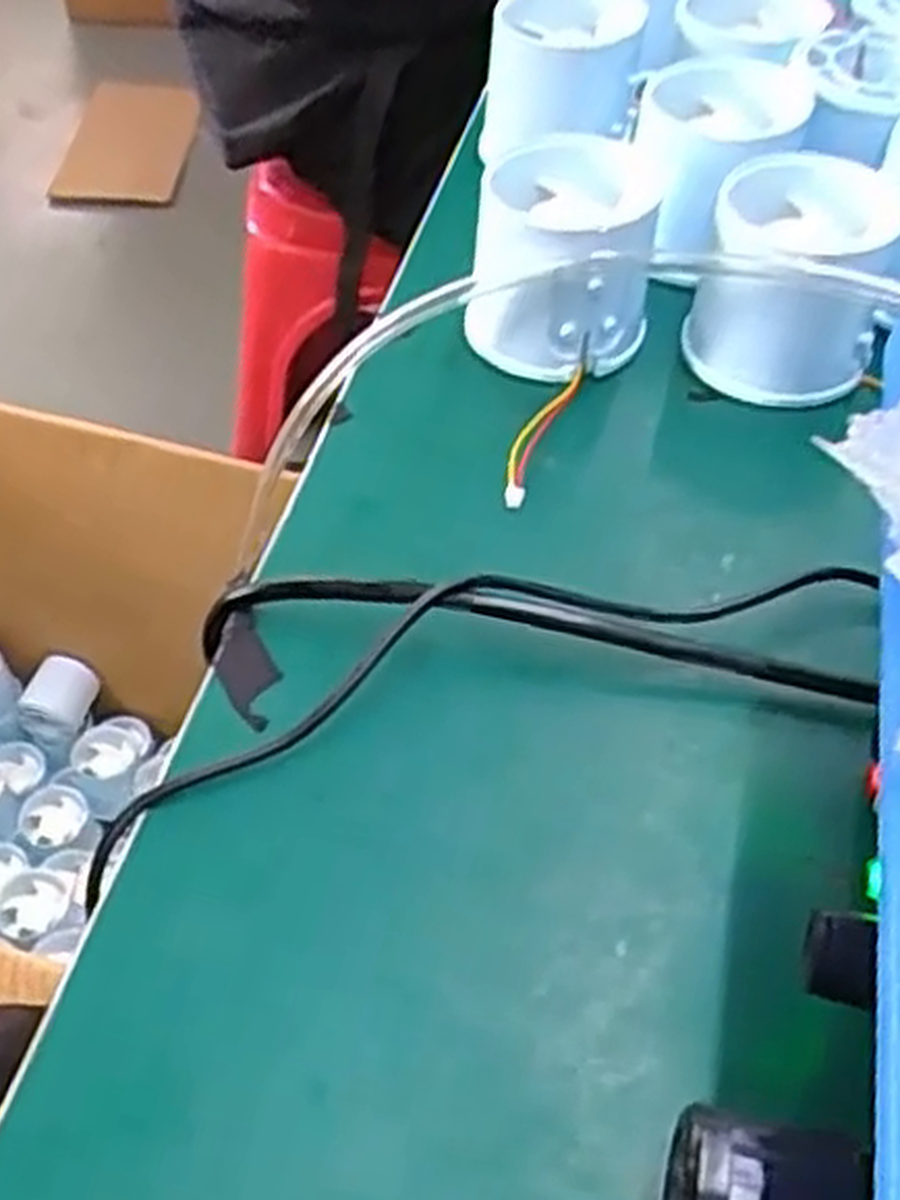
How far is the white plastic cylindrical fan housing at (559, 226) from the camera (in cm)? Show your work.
Endpoints: (562, 134), (562, 383)
Actual size ≈ 7.5 cm
Size in pixels = 383 - 134 = 249 px
Focal length ≈ 1290 px
Depth = focal length · actual size / size in pixels = 1290 · 7.5 / 249 = 38.9 cm
